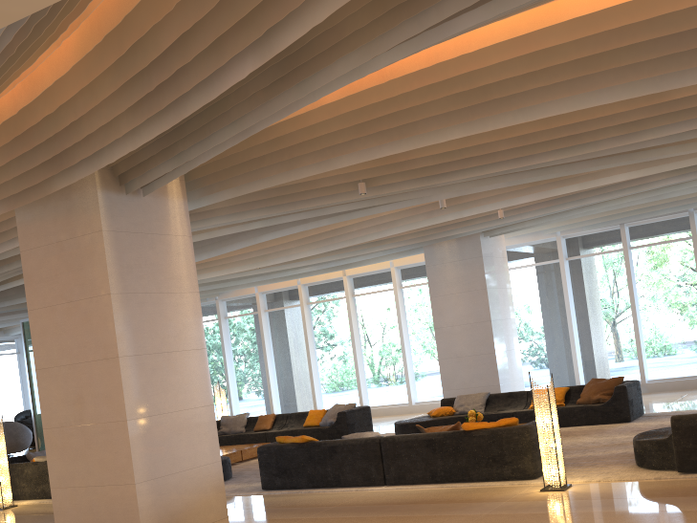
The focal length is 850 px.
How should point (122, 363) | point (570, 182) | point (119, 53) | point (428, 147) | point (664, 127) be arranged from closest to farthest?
point (119, 53)
point (122, 363)
point (664, 127)
point (428, 147)
point (570, 182)

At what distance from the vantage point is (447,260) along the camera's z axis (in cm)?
1667

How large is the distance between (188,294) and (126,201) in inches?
47.2

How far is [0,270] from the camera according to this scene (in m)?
13.2

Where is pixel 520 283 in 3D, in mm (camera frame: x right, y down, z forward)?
(3814, 483, 18623)

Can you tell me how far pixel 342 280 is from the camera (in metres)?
21.2

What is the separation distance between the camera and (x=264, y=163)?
29.7 feet

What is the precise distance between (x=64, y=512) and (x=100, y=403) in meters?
1.31

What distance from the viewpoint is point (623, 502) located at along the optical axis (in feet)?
23.4

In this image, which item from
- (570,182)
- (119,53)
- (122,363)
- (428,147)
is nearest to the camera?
(119,53)

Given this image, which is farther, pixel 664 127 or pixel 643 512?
pixel 664 127

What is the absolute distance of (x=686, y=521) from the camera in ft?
20.3

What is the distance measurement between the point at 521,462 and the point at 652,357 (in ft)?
30.6

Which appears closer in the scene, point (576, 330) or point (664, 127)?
point (664, 127)

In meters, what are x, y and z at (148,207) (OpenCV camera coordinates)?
(-2.08, -0.56, 9.11)

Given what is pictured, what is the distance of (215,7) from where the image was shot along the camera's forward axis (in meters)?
5.47

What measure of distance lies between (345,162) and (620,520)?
4392mm

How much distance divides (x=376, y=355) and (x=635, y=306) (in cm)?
646

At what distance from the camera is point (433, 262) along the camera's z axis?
16837 millimetres

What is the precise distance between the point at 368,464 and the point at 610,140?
182 inches

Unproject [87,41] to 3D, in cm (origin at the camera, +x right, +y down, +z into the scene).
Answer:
(-179, -151, 614)

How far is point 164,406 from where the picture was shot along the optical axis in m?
8.77

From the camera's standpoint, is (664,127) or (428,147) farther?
(428,147)
